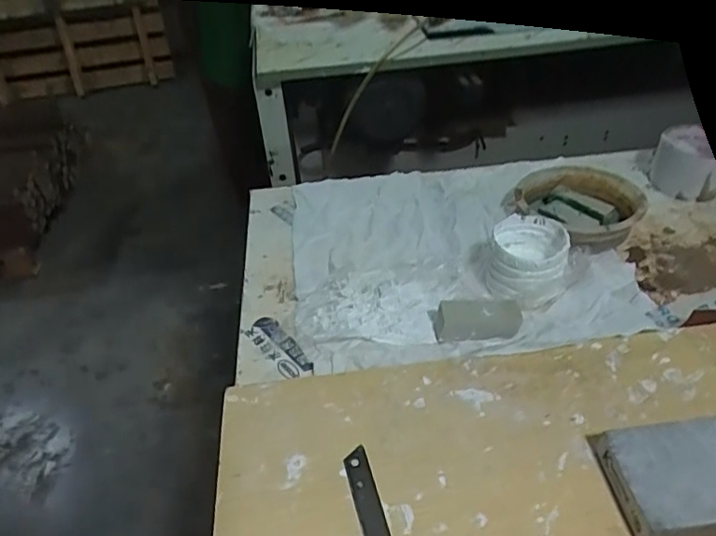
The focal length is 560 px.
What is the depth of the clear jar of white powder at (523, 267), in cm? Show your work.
Edges: (528, 214), (528, 309)
Real span ≈ 8.8 cm
Apparent span = 309 − 214 = 95 px
Distance from the camera = focal length × real span / apparent span = 560 × 8.8 / 95 = 51.9 cm
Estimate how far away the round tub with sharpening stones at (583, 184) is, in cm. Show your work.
Edges: (521, 178), (627, 237)
Real span ≈ 12.8 cm
Apparent span = √((627 − 521)² + (237 − 178)²) = 121 px
Distance from the camera = focal length × real span / apparent span = 560 × 12.8 / 121 = 59.2 cm
